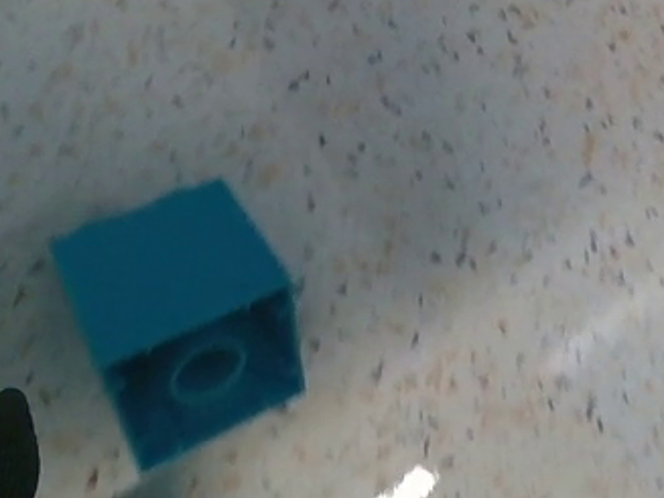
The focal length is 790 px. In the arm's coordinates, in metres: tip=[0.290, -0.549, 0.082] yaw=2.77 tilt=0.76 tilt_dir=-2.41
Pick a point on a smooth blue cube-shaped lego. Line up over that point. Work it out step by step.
Smooth blue cube-shaped lego: at (181, 322)
Spot straight below the gripper: (265, 393)
Error right in the picture ≈ -0.018 m
Error up in the picture ≈ 0.012 m
Picture right, in the arm's axes = (cos(yaw), sin(yaw)) = (cos(2.77), sin(2.77)) = (-0.932, 0.363)
Picture up, in the arm's axes = (-sin(yaw), cos(yaw)) = (-0.363, -0.932)
Move = error right · picture right + error up · picture up = -0.018 · (-0.932, 0.363) + 0.012 · (-0.363, -0.932) = (0.012, -0.018) m
Target = tip + move = (0.290, -0.549) + (0.012, -0.018) = (0.302, -0.567) m
Length of the move = √(0.012² + (-0.018)²) = 0.022 m
Already lined up (within 0.02 m)? 0.022 ≥ 0.02, so no
